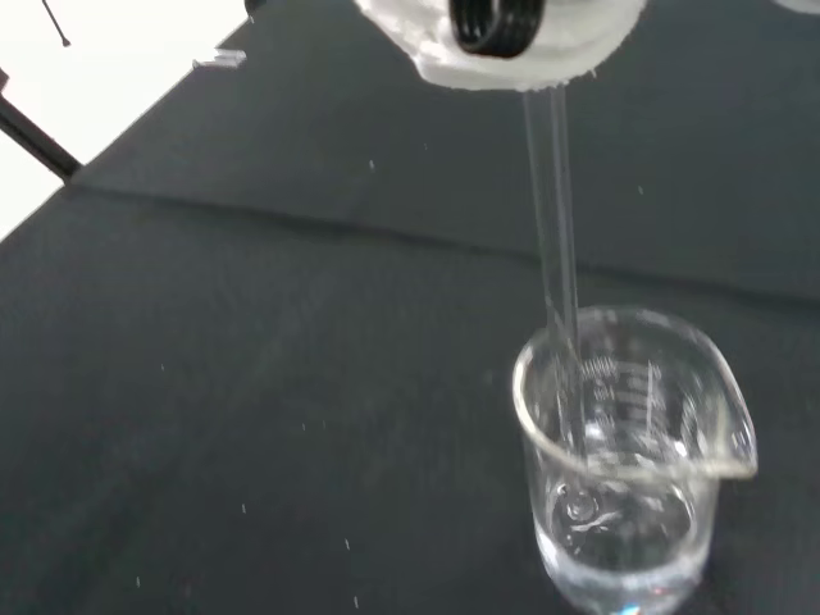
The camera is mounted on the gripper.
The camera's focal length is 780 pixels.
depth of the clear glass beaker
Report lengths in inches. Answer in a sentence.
Its depth is about 11.8 inches.
